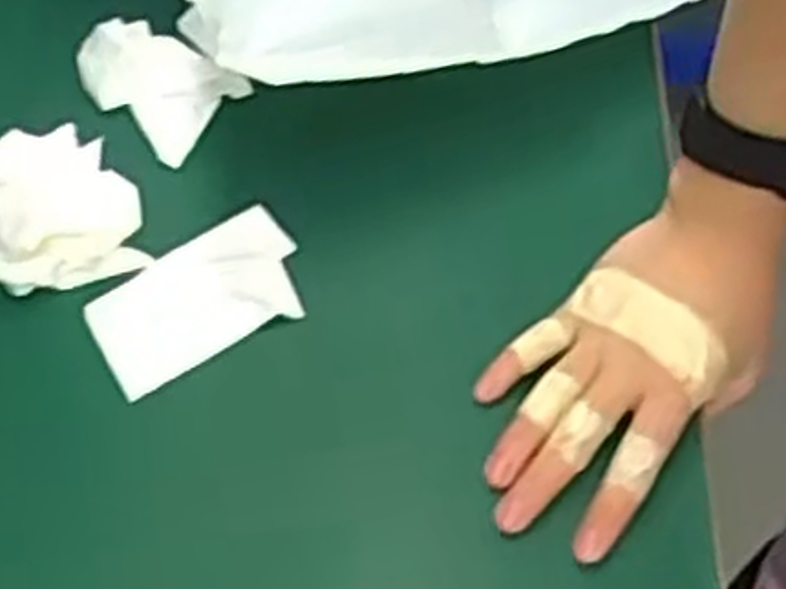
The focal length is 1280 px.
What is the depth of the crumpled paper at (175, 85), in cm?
64.2
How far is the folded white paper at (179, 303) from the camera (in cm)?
59.6
